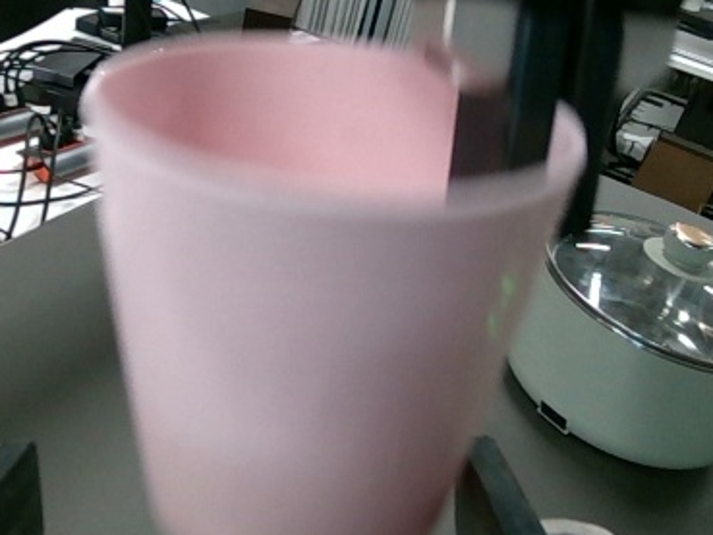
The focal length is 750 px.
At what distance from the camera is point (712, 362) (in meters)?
0.640

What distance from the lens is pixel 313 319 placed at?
10.0cm

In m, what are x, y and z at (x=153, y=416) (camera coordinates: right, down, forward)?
(-0.033, 0.024, 0.120)

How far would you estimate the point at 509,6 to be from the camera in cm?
13.2

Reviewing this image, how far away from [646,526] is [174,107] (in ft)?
2.124

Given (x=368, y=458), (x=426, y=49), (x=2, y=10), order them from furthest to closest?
(x=2, y=10) → (x=426, y=49) → (x=368, y=458)

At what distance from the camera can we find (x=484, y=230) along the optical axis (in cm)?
9.9

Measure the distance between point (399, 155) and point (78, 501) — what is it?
19.13 inches

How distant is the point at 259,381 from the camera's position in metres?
0.106

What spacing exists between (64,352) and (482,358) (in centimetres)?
61.2

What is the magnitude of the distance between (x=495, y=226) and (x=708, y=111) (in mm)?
3115

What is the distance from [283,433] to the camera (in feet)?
0.363

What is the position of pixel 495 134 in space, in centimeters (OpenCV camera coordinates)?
(2.5, -2.4, 13.7)

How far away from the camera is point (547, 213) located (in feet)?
0.351

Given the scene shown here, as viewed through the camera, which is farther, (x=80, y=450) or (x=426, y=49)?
(x=80, y=450)

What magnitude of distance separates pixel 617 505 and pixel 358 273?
0.654 metres

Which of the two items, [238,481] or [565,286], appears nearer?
[238,481]

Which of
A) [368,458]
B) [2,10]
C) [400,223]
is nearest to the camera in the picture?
[400,223]

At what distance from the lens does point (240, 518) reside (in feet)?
0.399

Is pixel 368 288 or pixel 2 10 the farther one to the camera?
pixel 2 10

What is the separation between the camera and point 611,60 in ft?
0.464

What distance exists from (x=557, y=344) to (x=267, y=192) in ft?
2.116

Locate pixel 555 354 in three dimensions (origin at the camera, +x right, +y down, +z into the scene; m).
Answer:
(0.179, 0.078, 0.706)
